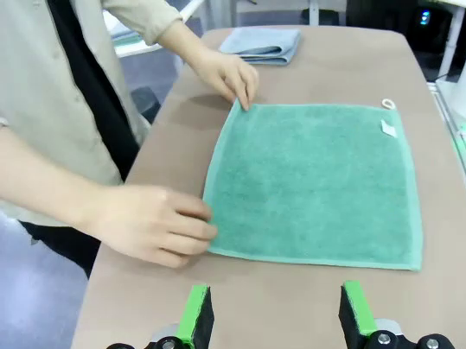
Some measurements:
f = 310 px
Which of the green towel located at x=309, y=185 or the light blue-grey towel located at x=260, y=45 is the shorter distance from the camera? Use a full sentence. Comparing how far the green towel located at x=309, y=185 and the light blue-grey towel located at x=260, y=45 are from the camera, the nearer is the green towel.
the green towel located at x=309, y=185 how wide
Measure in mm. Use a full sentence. In reality, the green towel located at x=309, y=185 is 342 mm wide.
